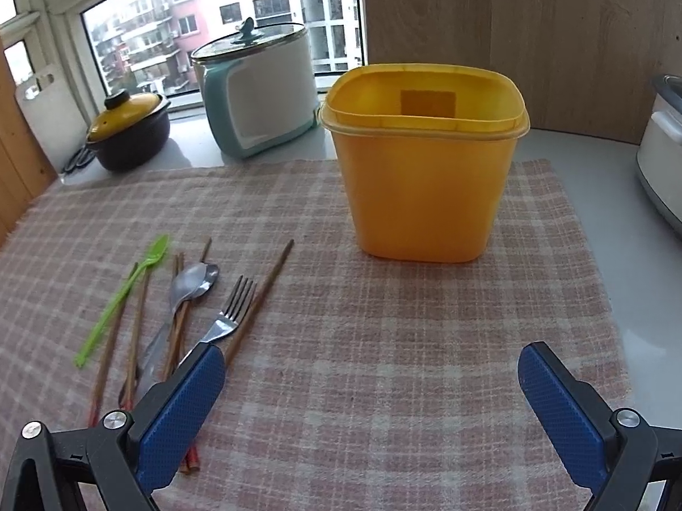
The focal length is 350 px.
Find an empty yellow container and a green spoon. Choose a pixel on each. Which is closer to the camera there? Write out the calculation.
Empty yellow container: at (422, 167), depth ≈ 21.9 cm
Green spoon: at (115, 301), depth ≈ 28.0 cm
Depths: 21.9 < 28.0
Closer: empty yellow container
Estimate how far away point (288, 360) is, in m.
0.24
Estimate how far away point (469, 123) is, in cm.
19.1
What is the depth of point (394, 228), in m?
0.27
